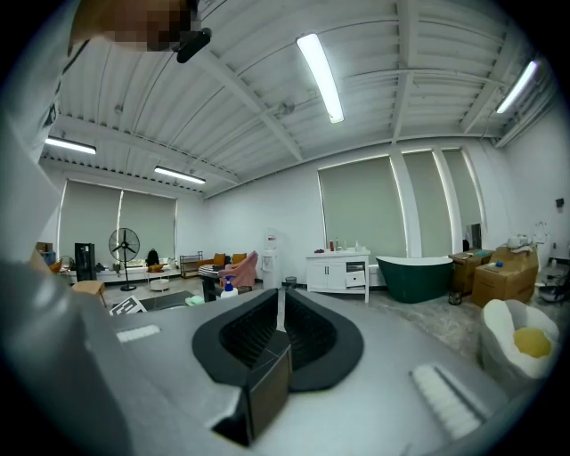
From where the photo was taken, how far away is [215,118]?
1526mm

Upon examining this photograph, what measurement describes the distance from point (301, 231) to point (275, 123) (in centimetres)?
196.3

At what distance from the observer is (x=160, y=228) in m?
3.071

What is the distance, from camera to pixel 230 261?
3431mm

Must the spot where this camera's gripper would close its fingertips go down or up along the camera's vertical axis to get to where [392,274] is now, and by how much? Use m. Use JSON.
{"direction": "down", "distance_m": 0.601}

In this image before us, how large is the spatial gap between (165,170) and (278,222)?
255.2cm

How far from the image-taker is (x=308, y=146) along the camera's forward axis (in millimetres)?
2414

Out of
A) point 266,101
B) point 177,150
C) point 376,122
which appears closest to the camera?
point 266,101

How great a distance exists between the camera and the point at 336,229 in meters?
2.458

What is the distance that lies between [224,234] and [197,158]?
2.158 meters

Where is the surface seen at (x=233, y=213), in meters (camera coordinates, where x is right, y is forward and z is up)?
(-1.422, 3.620, 0.340)

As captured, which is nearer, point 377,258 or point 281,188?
point 377,258

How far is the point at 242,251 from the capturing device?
333.8cm

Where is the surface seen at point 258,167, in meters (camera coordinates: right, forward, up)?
(-0.629, 3.092, 1.401)

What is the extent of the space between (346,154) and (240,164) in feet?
7.606

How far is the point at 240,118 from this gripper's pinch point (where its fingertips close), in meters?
2.305

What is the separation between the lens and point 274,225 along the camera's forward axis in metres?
2.997

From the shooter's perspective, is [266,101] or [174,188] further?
[174,188]

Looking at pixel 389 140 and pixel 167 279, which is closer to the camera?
pixel 389 140

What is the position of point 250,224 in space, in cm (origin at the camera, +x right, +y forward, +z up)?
(-84.9, 330.5, 1.4)

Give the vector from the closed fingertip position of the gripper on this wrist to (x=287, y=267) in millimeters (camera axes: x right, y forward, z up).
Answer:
(62, 2645, -835)

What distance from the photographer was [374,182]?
2196 mm

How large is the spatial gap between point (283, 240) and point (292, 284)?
3.013ft

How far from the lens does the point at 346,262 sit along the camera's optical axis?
6.009 feet

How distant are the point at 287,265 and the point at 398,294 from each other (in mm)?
2034

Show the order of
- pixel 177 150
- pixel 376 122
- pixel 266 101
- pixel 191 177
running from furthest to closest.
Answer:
pixel 191 177 → pixel 177 150 → pixel 376 122 → pixel 266 101

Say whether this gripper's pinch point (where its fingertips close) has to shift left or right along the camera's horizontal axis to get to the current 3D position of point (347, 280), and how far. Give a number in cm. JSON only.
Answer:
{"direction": "right", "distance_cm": 92.7}
